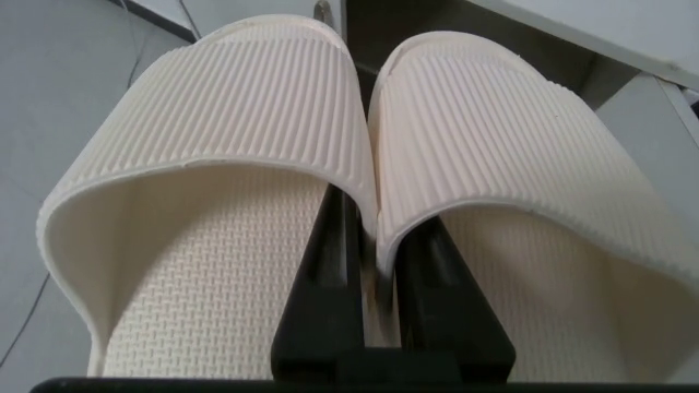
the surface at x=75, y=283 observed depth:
15.7 centimeters
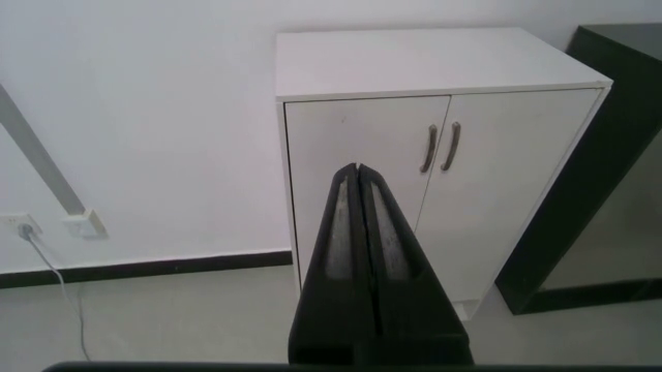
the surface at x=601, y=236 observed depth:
79.6 centimeters
